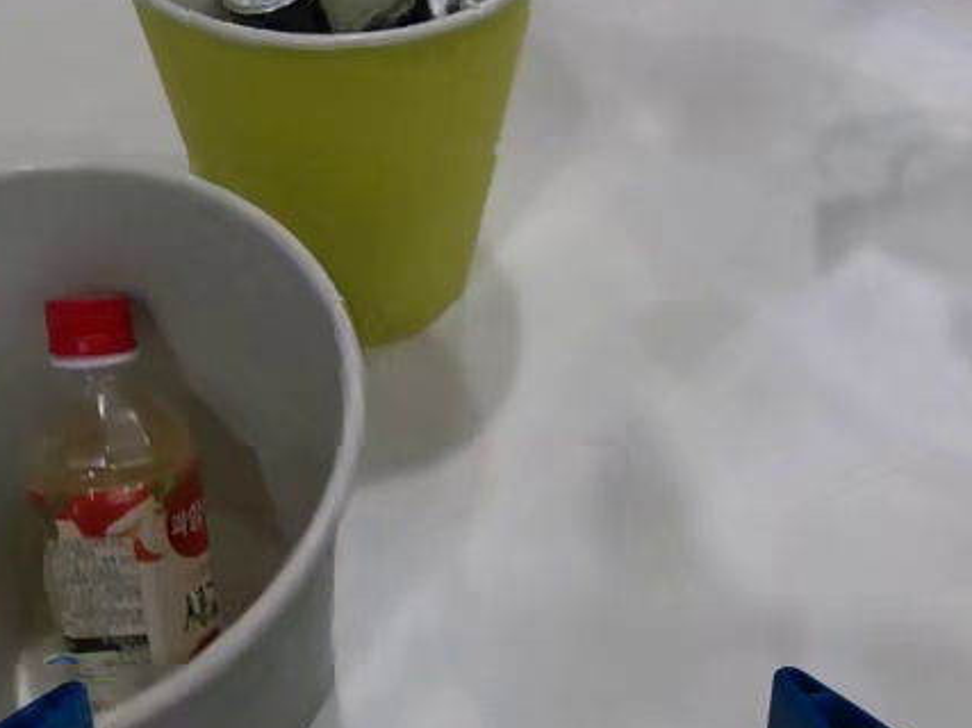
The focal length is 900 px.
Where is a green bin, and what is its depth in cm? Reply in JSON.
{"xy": [351, 103], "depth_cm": 38.0}
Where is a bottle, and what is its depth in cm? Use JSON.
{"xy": [114, 492], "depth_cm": 33.2}
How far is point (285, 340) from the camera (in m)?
0.318
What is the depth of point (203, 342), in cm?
36.0
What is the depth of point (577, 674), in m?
0.454
